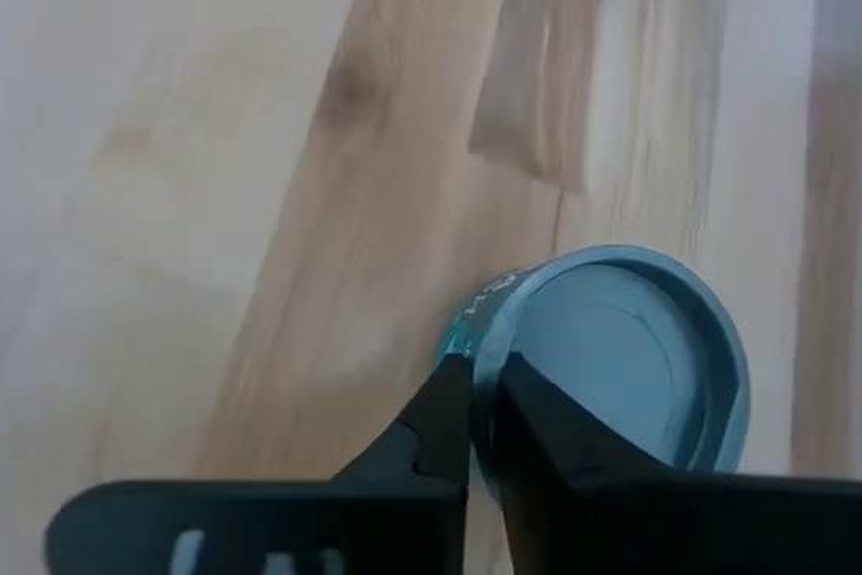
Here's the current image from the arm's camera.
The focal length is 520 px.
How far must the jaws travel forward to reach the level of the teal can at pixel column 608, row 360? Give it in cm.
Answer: 1.1 centimetres.
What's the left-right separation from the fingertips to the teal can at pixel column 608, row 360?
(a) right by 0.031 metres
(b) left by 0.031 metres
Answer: (a) right by 0.031 metres
